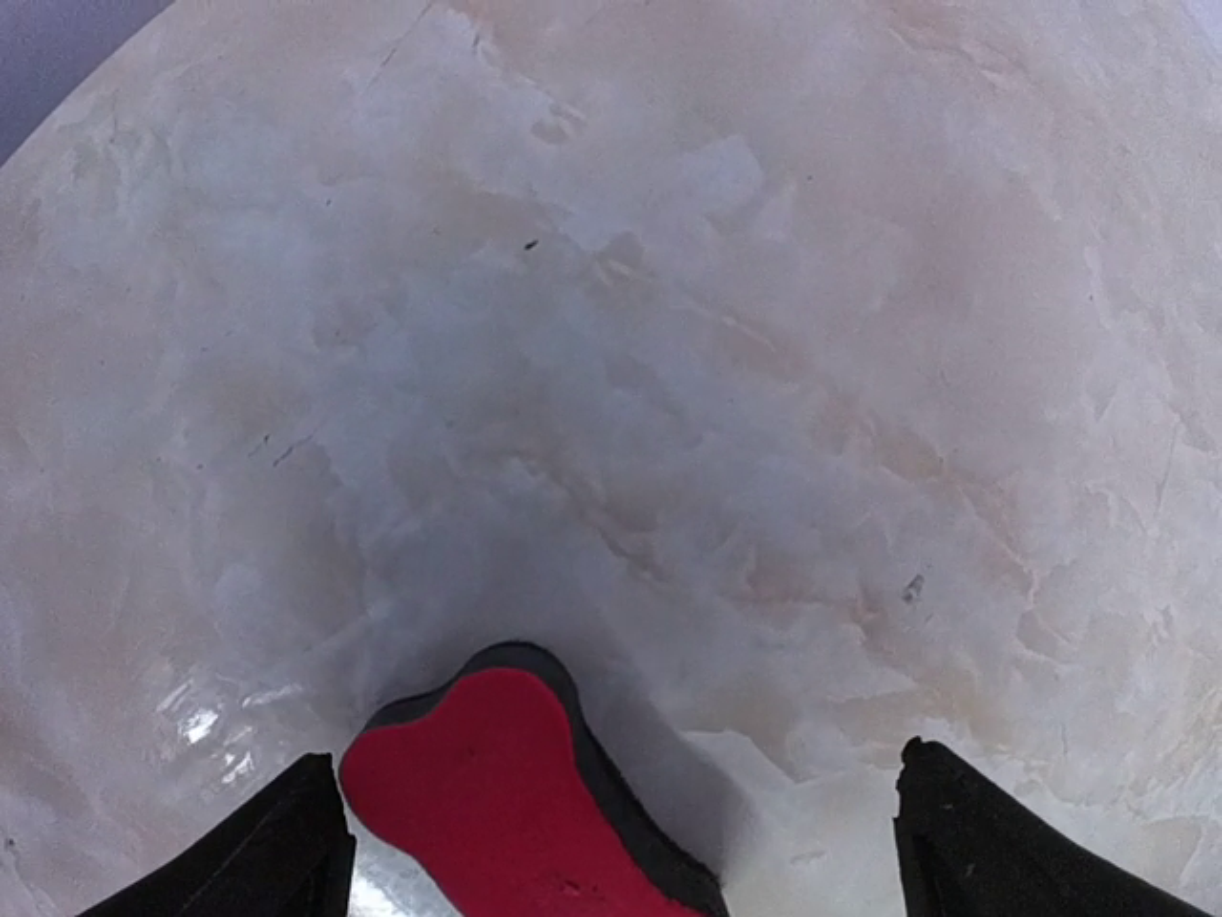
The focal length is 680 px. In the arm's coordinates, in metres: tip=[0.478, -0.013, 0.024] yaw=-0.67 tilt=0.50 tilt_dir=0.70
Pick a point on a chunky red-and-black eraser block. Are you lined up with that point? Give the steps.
Chunky red-and-black eraser block: pixel (482, 774)
Going straight down, the gripper lands at: (621, 793)
Error right in the image ~ -0.021 m
Error up in the image ~ 0.007 m
Image right, in the arm's axes = (cos(yaw), sin(yaw)) = (cos(-0.67), sin(-0.67)) = (0.784, -0.621)
Image up, in the arm's axes = (-sin(yaw), cos(yaw)) = (0.621, 0.784)
Move = error right * image right + error up * image up = -0.021 * (0.784, -0.621) + 0.007 * (0.621, 0.784) = (-0.012, 0.019) m
Goal = tip + move = (0.478, -0.013) + (-0.012, 0.019) = (0.466, 0.006) m
Distance to move = sqrt((-0.012)**2 + 0.019**2) = 0.022 m
Lined up (within 0.02 m)? 0.022 >= 0.02, so no
